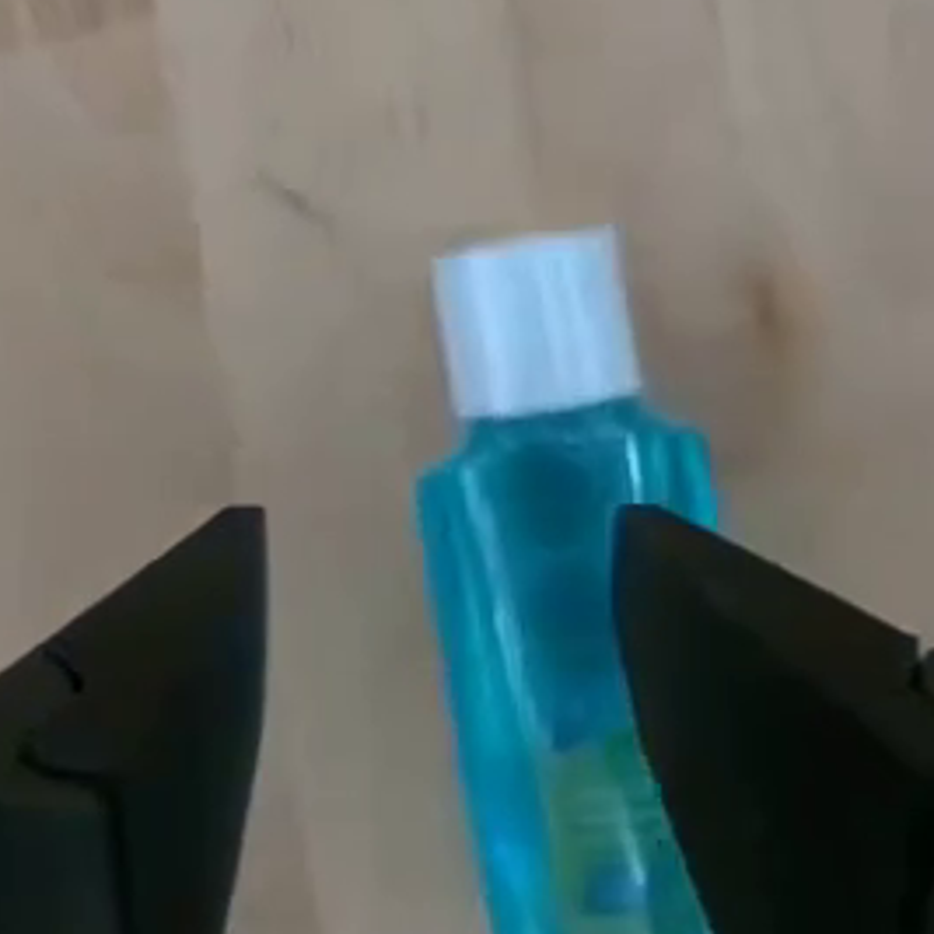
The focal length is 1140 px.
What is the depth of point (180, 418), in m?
0.163
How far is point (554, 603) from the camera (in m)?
0.129
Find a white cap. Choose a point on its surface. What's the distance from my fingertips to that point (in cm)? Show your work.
Where the fingertips would meet: pixel (442, 550), depth ≈ 10.9 cm
White cap: pixel (529, 302), depth ≈ 13.3 cm
Ahead = object depth − fingertip depth = 13.3 − 10.9 = 2.4 cm
Right of the fingertips ≈ 1.3 cm
Down from the fingertips ≈ -2.5 cm
Distance = √(ahead² + right² + down²) = √(2.4² + 1.3² + (-2.5)²) = 3.7 cm
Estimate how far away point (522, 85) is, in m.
0.151
